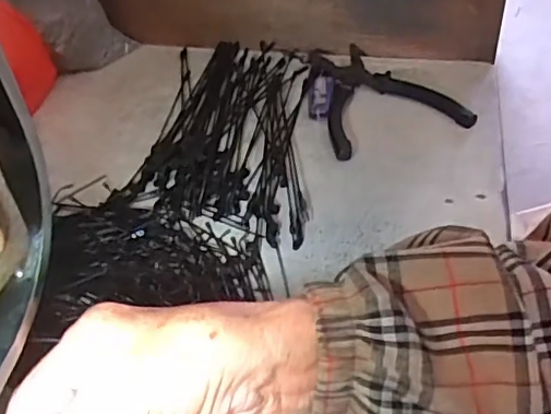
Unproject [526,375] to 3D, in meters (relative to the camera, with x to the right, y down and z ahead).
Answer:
(0.103, 0.069, 0.252)

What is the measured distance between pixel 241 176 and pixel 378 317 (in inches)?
9.88

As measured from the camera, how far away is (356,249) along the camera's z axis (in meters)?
0.418

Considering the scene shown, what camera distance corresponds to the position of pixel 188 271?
0.406 m

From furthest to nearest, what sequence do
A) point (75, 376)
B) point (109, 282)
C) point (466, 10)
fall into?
1. point (466, 10)
2. point (109, 282)
3. point (75, 376)

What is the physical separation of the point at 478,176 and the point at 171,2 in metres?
0.364

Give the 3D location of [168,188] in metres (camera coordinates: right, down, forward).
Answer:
(-0.083, -0.014, 0.477)

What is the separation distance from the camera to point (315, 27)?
62.4 centimetres

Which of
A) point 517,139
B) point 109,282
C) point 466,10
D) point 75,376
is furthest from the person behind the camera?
point 517,139

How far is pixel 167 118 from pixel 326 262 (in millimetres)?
232

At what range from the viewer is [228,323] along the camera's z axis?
245 mm

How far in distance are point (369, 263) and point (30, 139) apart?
0.150 m

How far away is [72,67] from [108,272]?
1.016 ft

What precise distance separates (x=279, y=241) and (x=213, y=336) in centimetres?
18.8

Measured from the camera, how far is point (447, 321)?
25.9 cm

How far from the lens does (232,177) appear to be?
0.478 m

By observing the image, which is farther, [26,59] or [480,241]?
[26,59]

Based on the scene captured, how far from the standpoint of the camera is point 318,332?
251 millimetres

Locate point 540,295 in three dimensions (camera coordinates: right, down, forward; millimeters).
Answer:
(117, 39, 270)

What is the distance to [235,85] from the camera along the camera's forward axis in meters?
0.588

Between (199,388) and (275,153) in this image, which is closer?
(199,388)

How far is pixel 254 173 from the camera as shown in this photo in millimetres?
482

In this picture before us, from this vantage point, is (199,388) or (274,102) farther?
(274,102)
